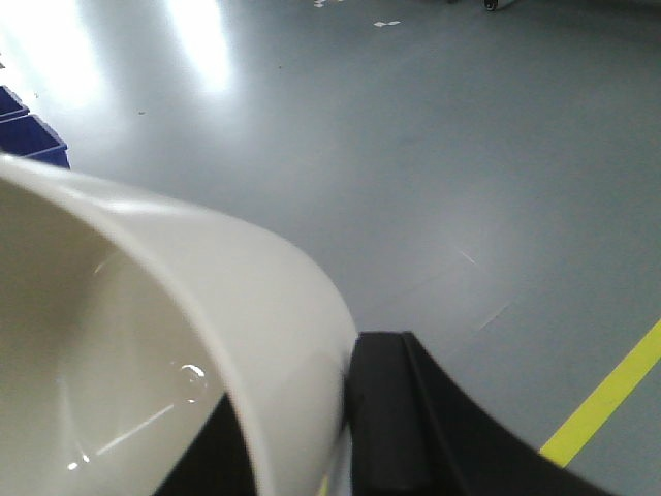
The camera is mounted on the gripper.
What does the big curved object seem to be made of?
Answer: Smooth, glossy plastic or ceramic
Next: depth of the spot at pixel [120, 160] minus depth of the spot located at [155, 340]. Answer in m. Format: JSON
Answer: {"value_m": 1.985}
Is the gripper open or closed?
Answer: Closed on a pale object
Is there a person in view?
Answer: No
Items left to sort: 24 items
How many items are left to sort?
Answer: There are 24 items left to sort.
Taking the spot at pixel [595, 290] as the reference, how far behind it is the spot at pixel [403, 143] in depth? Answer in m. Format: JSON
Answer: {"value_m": 0.607}
